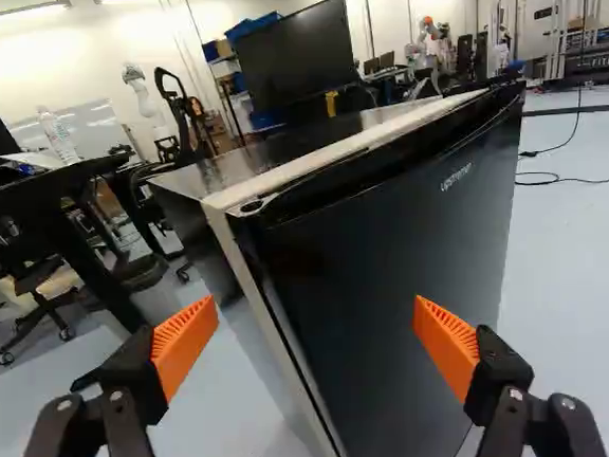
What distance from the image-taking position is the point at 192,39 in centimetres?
423.8

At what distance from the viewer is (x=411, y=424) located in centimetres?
33.5

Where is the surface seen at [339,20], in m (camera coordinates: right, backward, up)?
(0.333, -2.443, 1.925)

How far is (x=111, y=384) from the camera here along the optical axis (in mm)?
100

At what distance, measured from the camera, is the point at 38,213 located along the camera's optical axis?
2.484ft

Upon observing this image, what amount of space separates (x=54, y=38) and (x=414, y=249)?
5.238 meters

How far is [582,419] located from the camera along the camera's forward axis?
0.081 metres

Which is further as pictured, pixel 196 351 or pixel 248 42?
pixel 248 42

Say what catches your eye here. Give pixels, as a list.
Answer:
- cabinet (245,264)

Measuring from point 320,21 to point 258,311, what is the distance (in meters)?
3.011

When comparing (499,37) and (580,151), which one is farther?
(499,37)

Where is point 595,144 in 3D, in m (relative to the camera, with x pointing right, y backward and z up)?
(2.528, -2.038, 0.735)

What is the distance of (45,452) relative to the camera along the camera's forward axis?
79 mm

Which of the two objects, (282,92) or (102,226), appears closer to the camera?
(102,226)

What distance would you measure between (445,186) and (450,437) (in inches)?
21.77

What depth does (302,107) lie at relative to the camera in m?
3.799

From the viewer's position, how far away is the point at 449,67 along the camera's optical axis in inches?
279.41

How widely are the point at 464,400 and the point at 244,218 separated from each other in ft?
0.477
